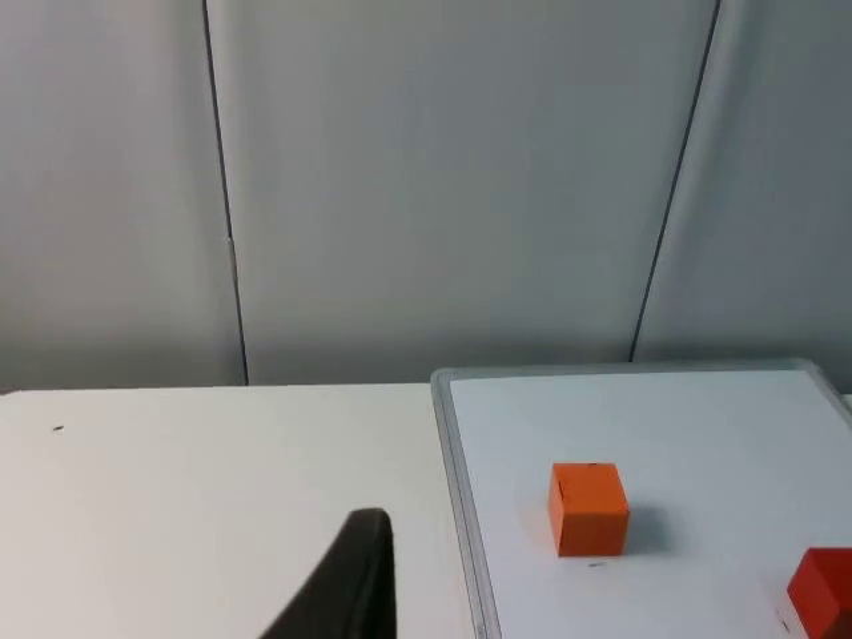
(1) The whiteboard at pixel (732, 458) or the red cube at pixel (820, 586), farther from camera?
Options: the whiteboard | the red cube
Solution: the whiteboard
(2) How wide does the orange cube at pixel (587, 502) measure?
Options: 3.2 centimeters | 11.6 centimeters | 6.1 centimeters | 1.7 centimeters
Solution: 6.1 centimeters
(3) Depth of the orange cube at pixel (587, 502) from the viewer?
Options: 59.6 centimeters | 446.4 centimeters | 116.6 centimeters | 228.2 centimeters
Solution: 59.6 centimeters
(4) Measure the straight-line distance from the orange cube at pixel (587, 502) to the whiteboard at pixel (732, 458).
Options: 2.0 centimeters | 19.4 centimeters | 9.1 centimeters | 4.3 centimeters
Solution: 19.4 centimeters
